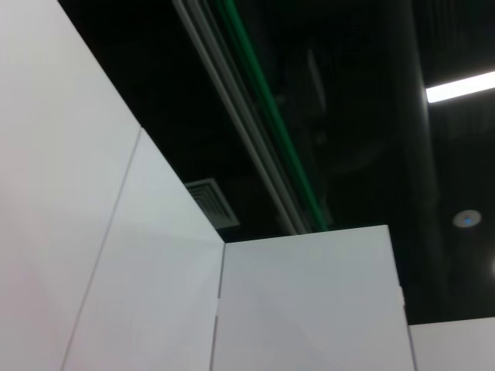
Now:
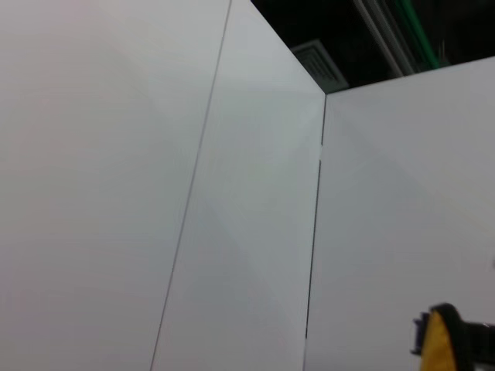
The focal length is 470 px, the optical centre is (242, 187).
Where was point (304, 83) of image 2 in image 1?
[204, 230]
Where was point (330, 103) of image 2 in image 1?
[229, 251]
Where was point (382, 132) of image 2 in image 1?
[281, 289]
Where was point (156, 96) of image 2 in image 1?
[37, 246]
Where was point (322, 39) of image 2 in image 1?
[216, 178]
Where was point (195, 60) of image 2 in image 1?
[90, 205]
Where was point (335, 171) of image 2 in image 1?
[232, 330]
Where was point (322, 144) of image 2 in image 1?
[219, 297]
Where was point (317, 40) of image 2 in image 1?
[212, 179]
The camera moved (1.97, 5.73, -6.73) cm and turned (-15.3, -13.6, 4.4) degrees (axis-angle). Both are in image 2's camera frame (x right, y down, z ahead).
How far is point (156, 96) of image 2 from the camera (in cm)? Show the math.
In image 1: (37, 246)
Lens distortion: small
With the camera's turn undone = (37, 246) rotated by (15.3, 13.6, -4.4) degrees = (160, 130)
Disparity in y = 130 - 96 = 34 px
Pixels from centre = 130 - 187 = -57 px
Depth = (focal length * move down - pixels from centre * move ahead) / disparity = (470 * 5.73 - (-57) * (-6.73)) / 34 = (2693.1 - 383.61) / 34 = 2309.49 / 34 = 67.9 cm
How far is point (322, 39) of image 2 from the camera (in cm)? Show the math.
In image 1: (216, 178)
Lens distortion: small
With the camera's turn undone = (216, 178) rotated by (15.3, 13.6, -4.4) degrees = (325, 45)
Disparity in y = 45 - 39 = 6 px, too small to triangulate
Depth by eye: about 302.2 cm
